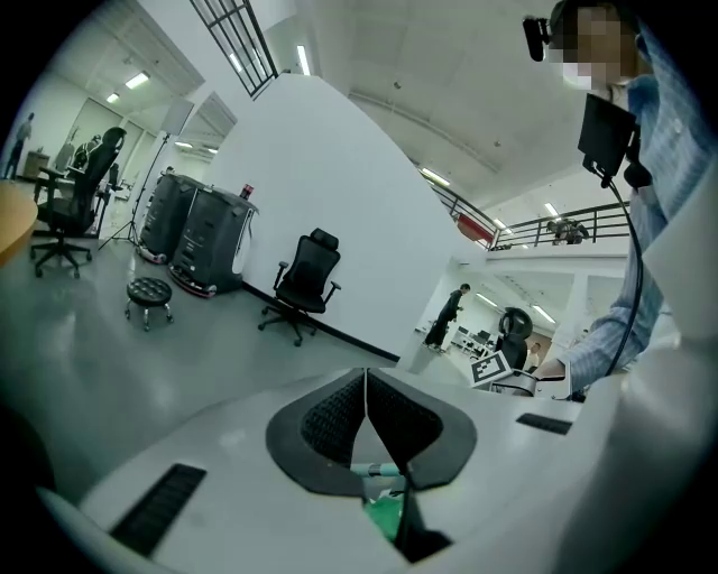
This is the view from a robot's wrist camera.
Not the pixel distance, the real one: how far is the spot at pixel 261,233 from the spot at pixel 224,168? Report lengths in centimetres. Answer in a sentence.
The Euclidean distance from the spot at pixel 261,233 to the spot at pixel 224,168 measures 125 cm.

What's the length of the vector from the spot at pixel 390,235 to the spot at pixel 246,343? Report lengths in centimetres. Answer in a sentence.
The straight-line distance between the spot at pixel 390,235 and the spot at pixel 246,343 is 194 cm.

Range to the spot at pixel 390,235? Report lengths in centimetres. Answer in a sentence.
From the lens, the spot at pixel 390,235 is about 208 cm away.

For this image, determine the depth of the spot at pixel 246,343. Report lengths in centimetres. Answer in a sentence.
Looking through the camera, the spot at pixel 246,343 is about 121 cm away.

